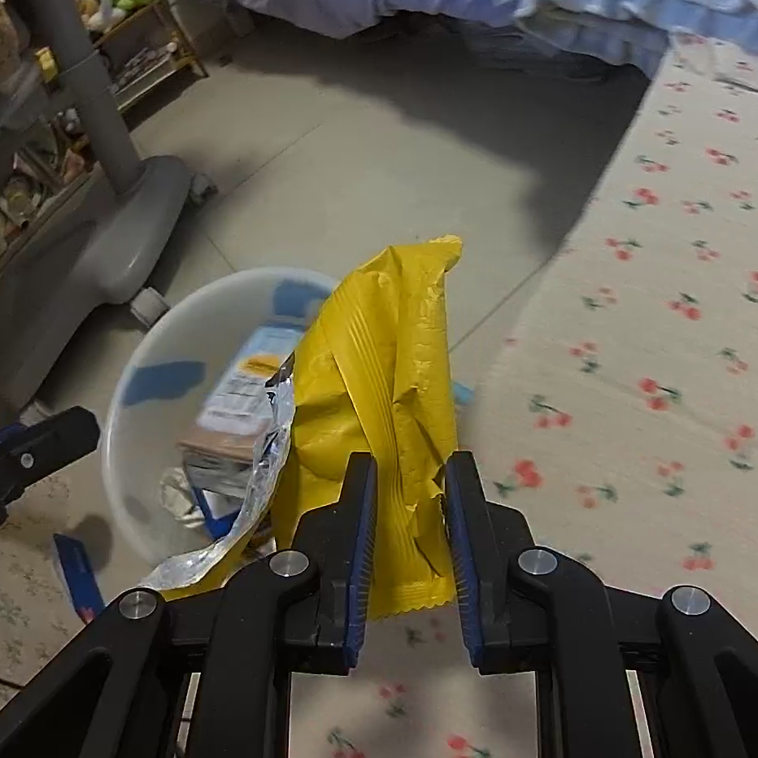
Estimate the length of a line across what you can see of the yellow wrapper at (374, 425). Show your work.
True size ≈ 4.5 cm
Endpoints: (293, 424), (456, 427)
Size in pixels = √((456 − 293)² + (427 − 424)²) = 163 px
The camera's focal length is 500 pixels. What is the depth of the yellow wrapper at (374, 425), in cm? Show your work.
Distance = focal length × true size / size in pixels = 500 × 4.5 / 163 = 13.8 cm
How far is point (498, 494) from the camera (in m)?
0.185
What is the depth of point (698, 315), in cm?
19.8
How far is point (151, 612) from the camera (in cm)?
6.2
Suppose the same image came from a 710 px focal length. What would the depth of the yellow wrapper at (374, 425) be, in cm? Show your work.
Distance = focal length × true size / size in pixels = 710 × 4.5 / 163 = 19.6 cm
